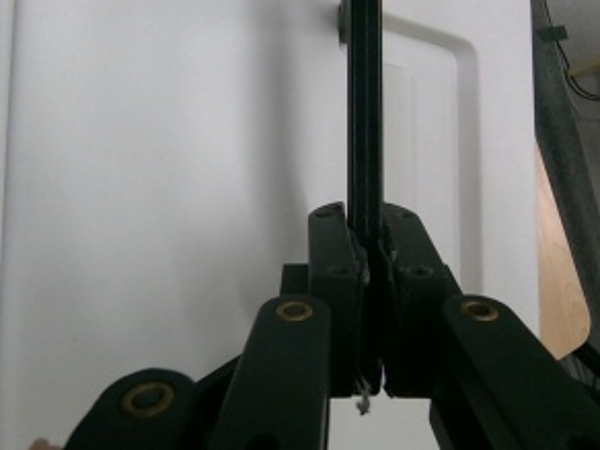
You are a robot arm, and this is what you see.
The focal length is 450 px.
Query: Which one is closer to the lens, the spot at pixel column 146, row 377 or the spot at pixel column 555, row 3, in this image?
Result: spot at pixel column 146, row 377
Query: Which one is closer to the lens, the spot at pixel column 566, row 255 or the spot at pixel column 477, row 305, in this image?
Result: spot at pixel column 477, row 305
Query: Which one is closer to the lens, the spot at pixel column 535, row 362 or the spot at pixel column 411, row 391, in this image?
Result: spot at pixel column 535, row 362
